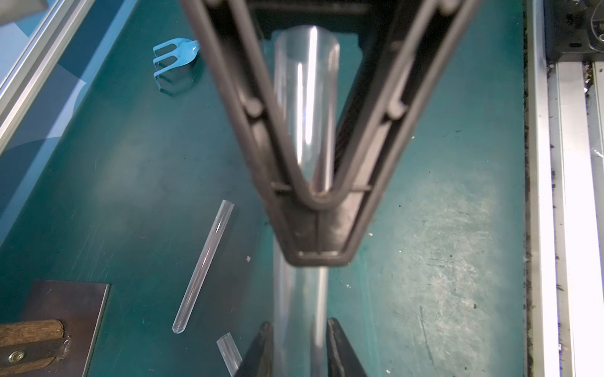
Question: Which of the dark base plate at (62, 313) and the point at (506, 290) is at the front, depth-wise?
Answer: The point at (506, 290)

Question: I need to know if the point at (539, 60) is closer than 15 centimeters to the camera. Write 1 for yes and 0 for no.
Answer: 0

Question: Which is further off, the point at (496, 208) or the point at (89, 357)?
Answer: The point at (89, 357)

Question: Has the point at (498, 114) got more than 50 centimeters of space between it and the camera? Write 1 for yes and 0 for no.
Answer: 0

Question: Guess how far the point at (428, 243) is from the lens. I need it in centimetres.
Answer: Approximately 20.8 centimeters

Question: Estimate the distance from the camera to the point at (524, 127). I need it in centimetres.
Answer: Approximately 22.1 centimeters

